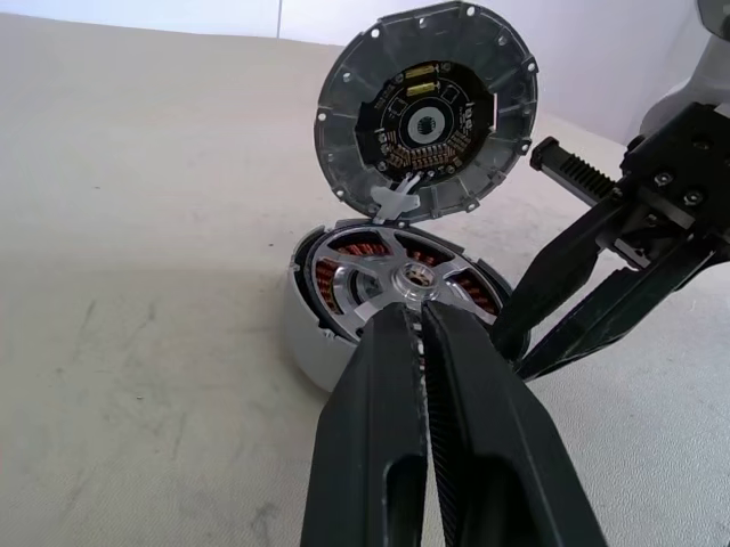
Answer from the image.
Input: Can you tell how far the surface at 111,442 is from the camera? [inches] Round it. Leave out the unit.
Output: 5
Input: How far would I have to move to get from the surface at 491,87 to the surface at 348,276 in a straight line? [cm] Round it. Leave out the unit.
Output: 8
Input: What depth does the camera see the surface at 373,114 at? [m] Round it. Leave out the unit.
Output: 0.16
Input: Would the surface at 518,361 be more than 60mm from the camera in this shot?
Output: yes
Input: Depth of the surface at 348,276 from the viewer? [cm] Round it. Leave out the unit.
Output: 17
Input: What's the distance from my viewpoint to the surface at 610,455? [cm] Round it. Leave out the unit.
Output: 17
